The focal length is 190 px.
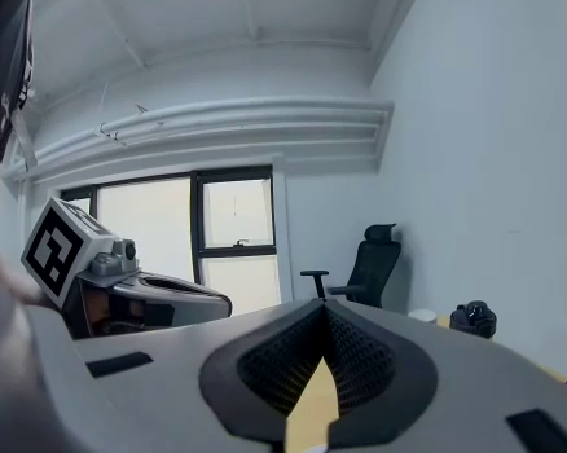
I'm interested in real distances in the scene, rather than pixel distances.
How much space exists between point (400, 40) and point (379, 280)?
184.1 cm

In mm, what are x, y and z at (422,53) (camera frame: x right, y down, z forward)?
(812, -1076, 736)

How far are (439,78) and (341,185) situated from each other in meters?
1.214

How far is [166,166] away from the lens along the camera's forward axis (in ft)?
6.288

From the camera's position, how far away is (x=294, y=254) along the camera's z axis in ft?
5.984

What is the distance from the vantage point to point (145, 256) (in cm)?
227.7

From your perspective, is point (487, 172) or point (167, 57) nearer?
point (487, 172)

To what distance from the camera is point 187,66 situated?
5.828 ft

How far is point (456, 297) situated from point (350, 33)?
2.816 metres

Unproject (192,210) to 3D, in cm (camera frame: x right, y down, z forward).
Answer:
(-101.8, -16.5, 215.1)

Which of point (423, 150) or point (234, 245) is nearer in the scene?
point (423, 150)

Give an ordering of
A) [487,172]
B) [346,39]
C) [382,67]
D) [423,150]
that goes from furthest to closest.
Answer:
[346,39] > [382,67] > [423,150] > [487,172]

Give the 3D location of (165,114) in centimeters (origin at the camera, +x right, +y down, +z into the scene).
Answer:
(-98.4, -85.2, 135.3)

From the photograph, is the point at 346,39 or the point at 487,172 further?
the point at 346,39

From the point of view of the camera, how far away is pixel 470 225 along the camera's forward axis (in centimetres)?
67.7

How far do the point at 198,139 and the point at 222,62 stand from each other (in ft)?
3.039

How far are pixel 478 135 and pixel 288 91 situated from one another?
1714 millimetres

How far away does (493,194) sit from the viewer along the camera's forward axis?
517 millimetres

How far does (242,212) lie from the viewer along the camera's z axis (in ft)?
7.150

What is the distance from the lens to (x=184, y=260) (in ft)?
7.280

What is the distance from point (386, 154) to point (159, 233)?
8.570ft

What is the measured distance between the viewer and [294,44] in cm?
169.1

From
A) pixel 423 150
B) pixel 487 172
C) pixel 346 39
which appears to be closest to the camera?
pixel 487 172
